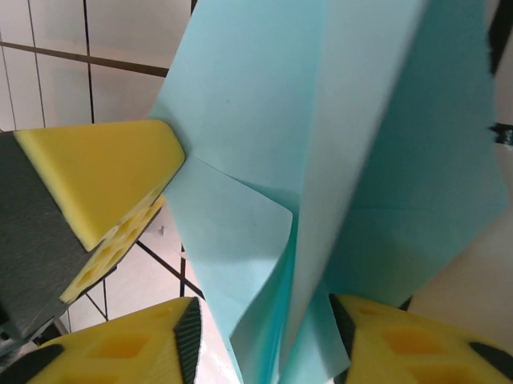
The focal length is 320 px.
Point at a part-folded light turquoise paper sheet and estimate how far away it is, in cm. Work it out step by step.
Pixel: (280, 92)
Edges: (168, 202), (496, 166)
Span in pixels = √((496 - 168)² + (202 - 166)²) = 330 px
Physical span ≈ 9.3 cm
Distance = focal length · physical span / span in pixels = 320 · 9.3 / 330 = 9.0 cm
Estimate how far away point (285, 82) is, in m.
0.089
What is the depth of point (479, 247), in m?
0.073
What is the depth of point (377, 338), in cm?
6.6
